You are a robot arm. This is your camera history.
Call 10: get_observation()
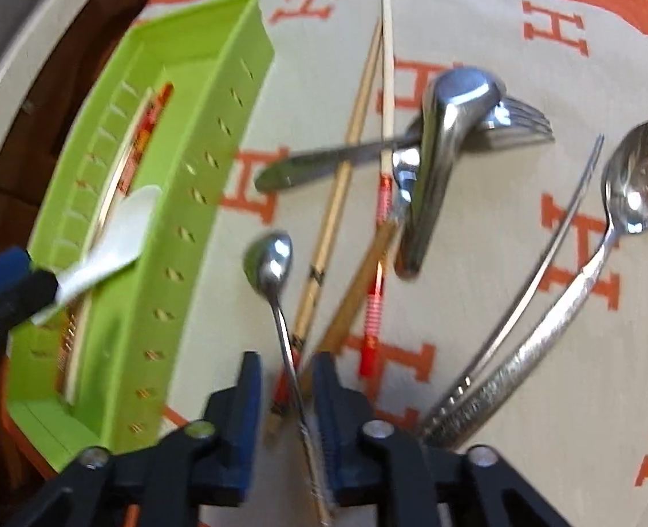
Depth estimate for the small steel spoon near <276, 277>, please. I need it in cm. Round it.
15 centimetres
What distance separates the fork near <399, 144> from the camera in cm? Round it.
16 centimetres
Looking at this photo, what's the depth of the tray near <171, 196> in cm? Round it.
14 centimetres
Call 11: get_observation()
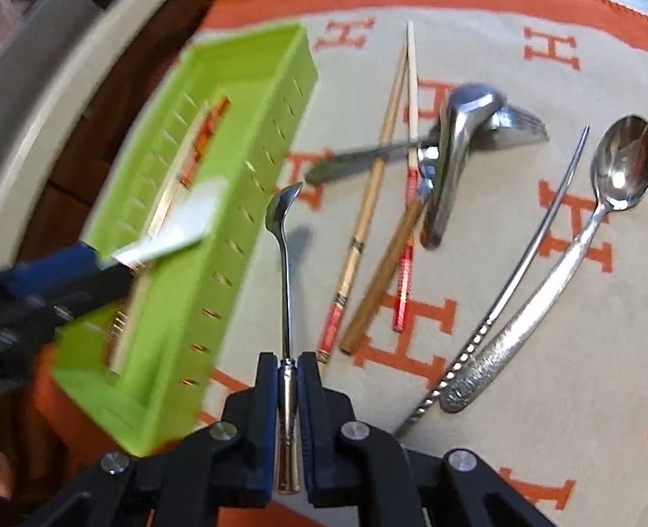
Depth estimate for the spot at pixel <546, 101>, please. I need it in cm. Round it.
18 centimetres
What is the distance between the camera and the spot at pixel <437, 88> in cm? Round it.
21 centimetres
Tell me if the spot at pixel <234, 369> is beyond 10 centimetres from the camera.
Yep
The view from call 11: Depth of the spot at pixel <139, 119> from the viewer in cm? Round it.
38 centimetres
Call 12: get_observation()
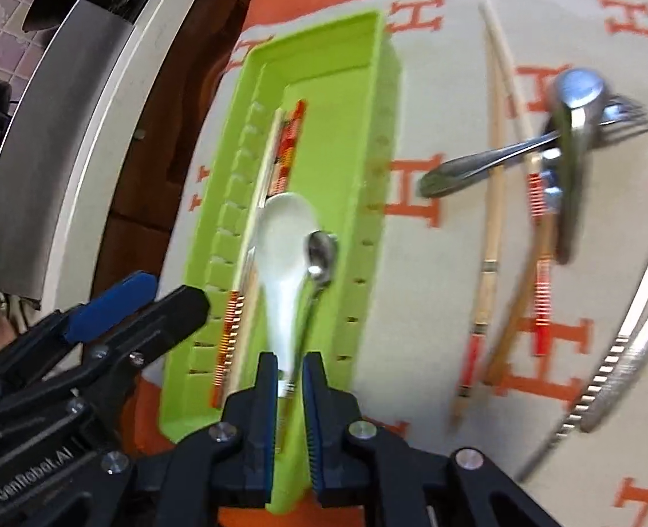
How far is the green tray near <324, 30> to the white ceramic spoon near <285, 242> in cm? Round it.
15 centimetres
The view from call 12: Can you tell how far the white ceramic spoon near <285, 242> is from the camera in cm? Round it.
21 centimetres
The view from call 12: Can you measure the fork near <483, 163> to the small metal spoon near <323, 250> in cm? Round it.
11 centimetres
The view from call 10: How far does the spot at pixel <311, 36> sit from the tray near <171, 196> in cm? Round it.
14 centimetres
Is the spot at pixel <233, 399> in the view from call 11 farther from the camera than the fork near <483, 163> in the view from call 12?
Nope
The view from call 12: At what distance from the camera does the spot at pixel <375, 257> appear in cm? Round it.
20 centimetres
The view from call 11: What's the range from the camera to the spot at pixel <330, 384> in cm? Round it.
17 centimetres
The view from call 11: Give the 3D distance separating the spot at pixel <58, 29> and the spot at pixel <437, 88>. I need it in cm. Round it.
43 centimetres
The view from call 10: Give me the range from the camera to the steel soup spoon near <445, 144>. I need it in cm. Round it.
14 centimetres
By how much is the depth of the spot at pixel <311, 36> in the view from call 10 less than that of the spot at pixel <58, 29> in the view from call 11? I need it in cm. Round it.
7 centimetres
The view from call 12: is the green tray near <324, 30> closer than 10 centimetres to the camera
Nope
